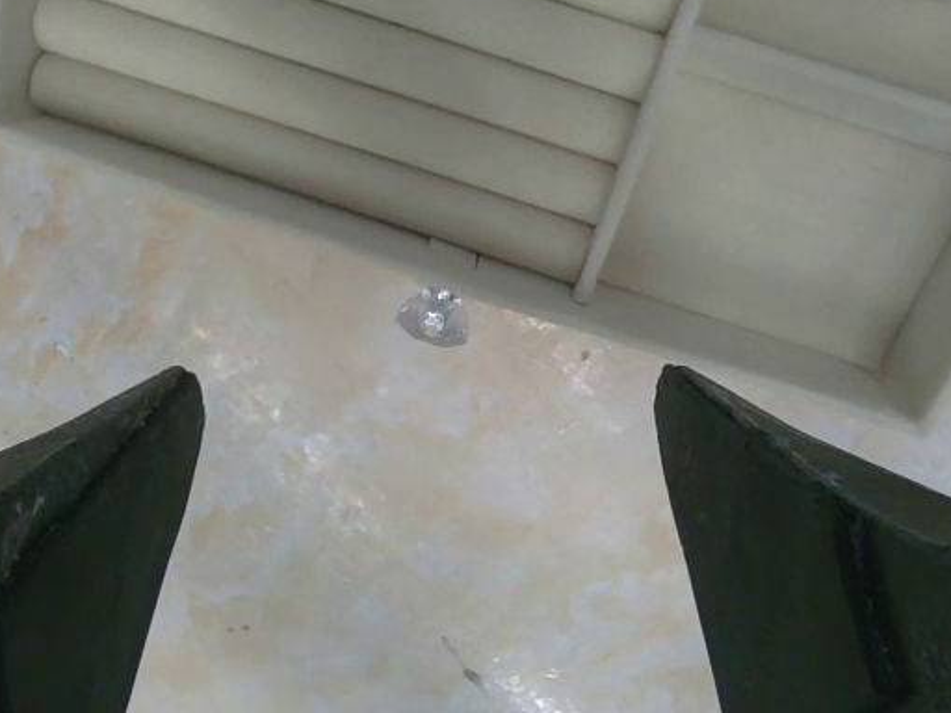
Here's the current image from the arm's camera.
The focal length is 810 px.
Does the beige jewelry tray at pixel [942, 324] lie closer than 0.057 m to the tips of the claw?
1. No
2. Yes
1
